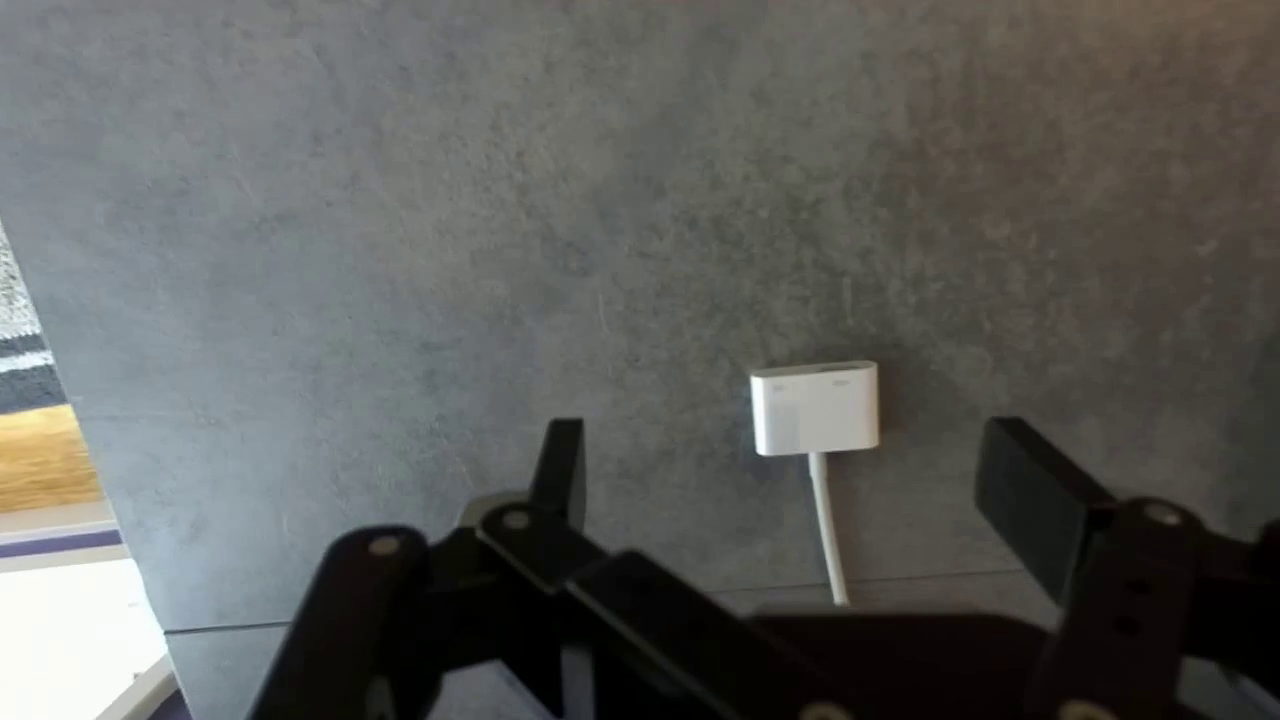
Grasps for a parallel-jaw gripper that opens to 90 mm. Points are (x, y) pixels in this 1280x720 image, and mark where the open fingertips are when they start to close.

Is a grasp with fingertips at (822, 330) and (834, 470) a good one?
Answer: Yes

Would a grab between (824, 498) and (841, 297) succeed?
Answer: Yes

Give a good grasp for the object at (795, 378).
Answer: [[814, 329], [818, 474]]

